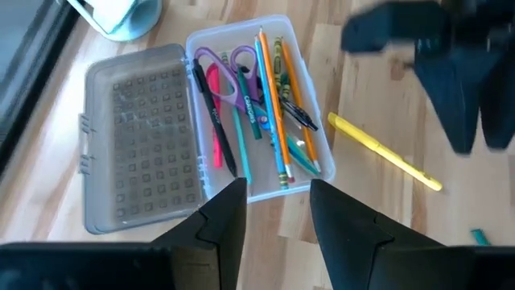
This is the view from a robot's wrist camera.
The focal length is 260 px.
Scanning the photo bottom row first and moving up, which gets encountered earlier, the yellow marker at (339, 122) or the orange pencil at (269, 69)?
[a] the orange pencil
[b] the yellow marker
[b] the yellow marker
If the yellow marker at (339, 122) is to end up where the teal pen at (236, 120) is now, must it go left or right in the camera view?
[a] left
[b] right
[a] left
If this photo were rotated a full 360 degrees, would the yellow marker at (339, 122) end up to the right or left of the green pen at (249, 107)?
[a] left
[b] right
[b] right
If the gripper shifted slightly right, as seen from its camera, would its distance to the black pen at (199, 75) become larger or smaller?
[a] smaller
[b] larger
[b] larger
